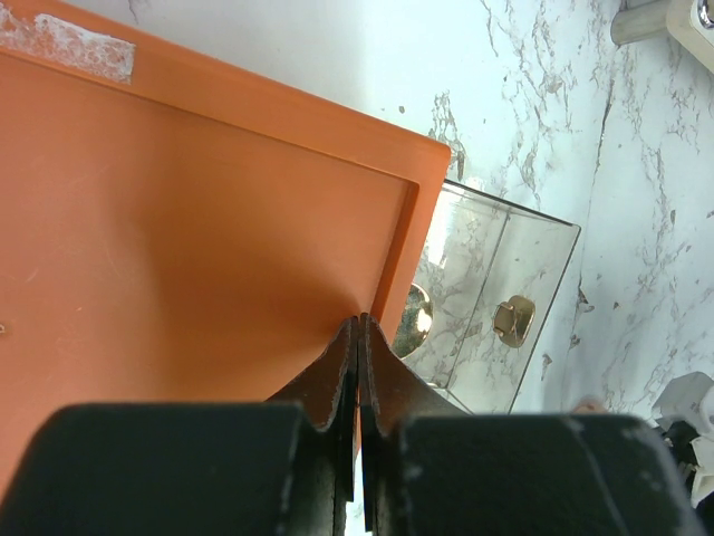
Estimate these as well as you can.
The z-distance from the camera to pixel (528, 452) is 0.03 meters.
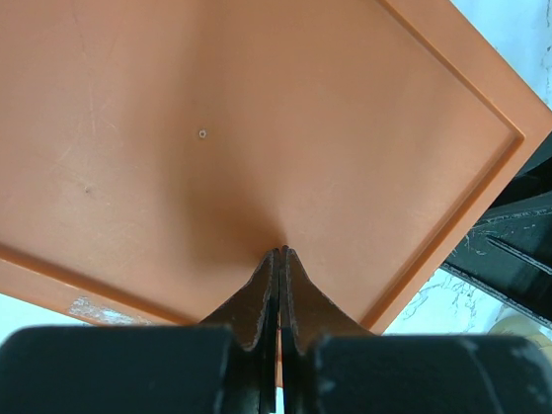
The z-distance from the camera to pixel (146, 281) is 0.14 meters.
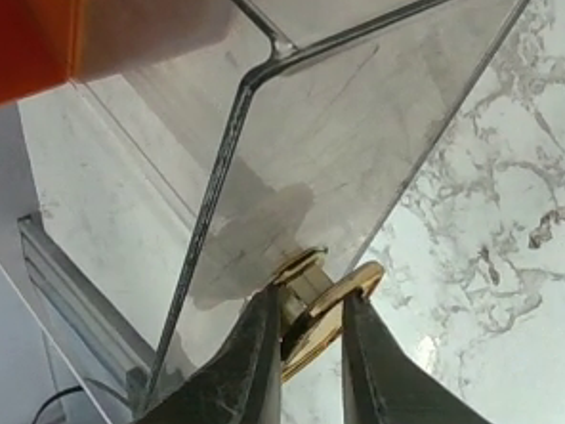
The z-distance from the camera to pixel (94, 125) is 0.50 meters.
